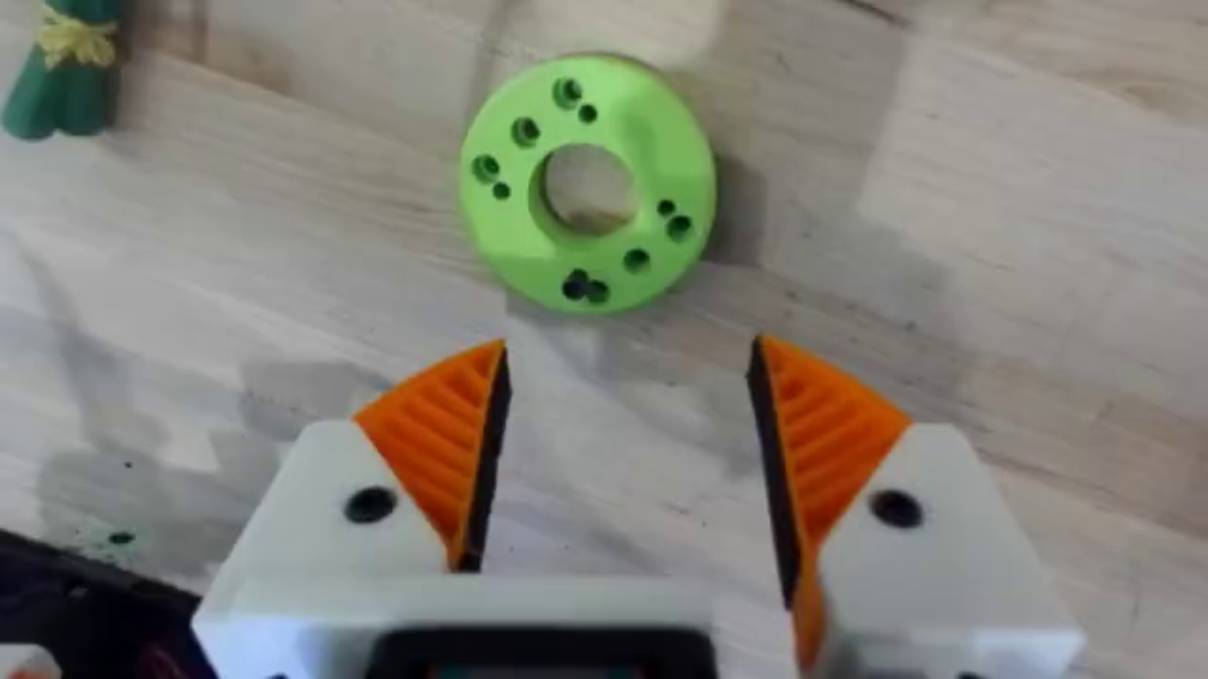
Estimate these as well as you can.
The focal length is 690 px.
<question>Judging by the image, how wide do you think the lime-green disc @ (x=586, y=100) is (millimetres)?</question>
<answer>about 87 mm</answer>
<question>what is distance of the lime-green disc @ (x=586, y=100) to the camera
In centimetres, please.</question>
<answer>about 22.1 cm</answer>
